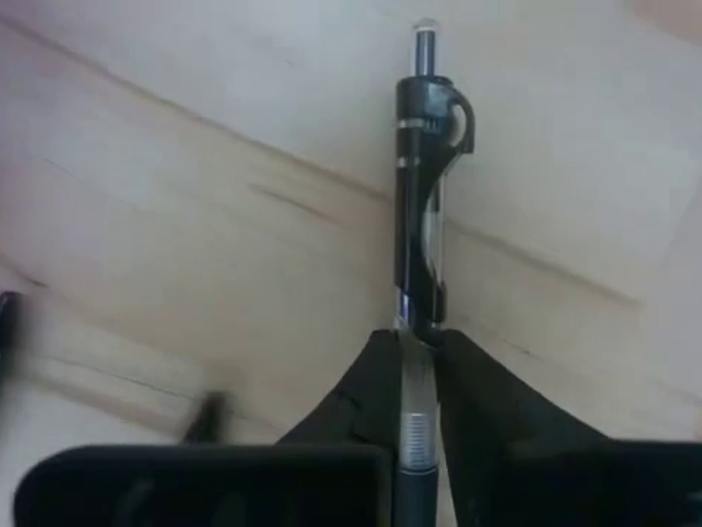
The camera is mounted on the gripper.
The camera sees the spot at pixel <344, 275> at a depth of 0.109 meters.
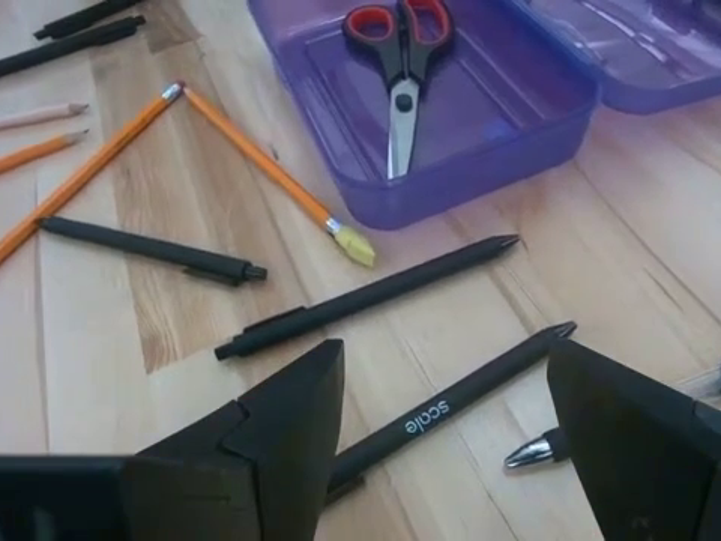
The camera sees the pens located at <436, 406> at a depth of 0.184 meters.
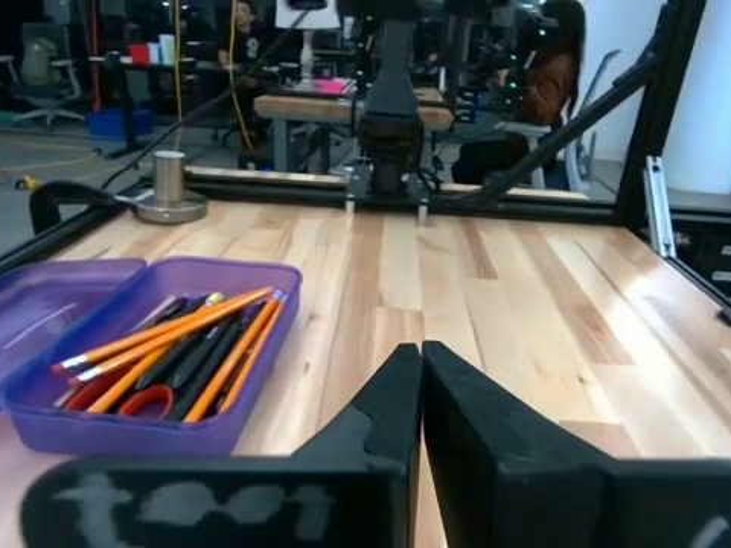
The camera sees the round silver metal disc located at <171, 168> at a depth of 0.640 meters.
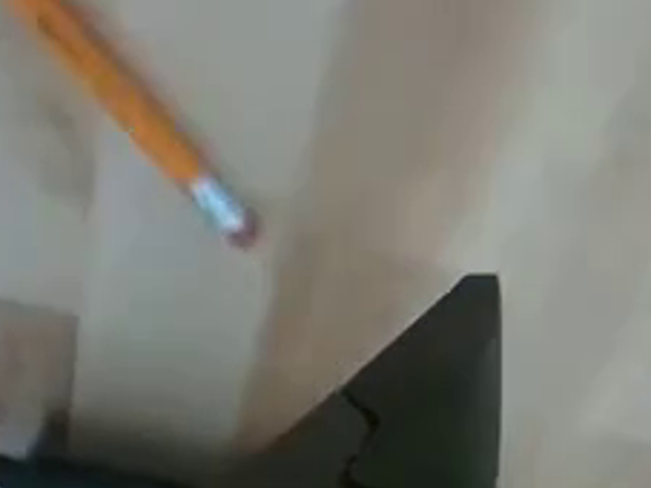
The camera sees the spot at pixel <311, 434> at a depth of 0.070 meters.
